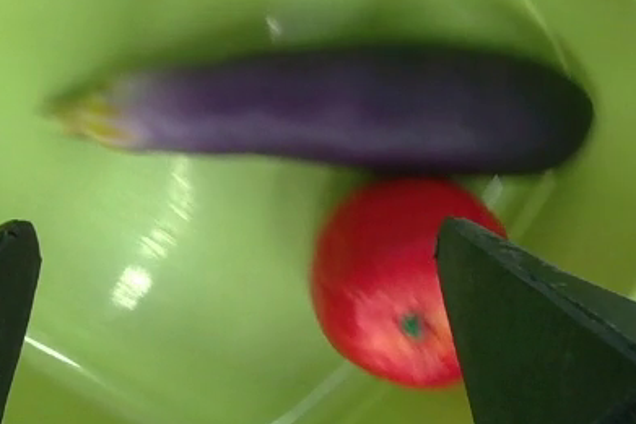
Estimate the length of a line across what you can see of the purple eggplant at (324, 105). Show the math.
True size ≈ 4.1 cm
Edges: (323, 163), (326, 49)
Apparent size = sqrt((326 - 323)^2 + (163 - 49)^2) = 114 px
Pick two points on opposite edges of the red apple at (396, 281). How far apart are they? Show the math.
True size ≈ 7.2 cm
Edges: (369, 372), (429, 178)
Apparent size = sqrt((429 - 369)^2 + (372 - 178)^2) = 203 px
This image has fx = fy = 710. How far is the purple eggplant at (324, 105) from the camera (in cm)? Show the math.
Distance from the camera = focal length * true size / apparent size = 710 * 4.1 / 114 = 25.5 cm
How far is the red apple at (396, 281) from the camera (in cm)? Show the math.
Distance from the camera = focal length * true size / apparent size = 710 * 7.2 / 203 = 25.2 cm
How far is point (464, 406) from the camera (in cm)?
25.9
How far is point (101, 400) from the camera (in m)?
0.31
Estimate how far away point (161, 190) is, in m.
0.29
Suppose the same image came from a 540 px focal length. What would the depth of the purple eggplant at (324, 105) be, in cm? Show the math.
Distance from the camera = focal length * true size / apparent size = 540 * 4.1 / 114 = 19.4 cm
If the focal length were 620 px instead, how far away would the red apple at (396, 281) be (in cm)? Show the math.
Distance from the camera = focal length * true size / apparent size = 620 * 7.2 / 203 = 22.0 cm
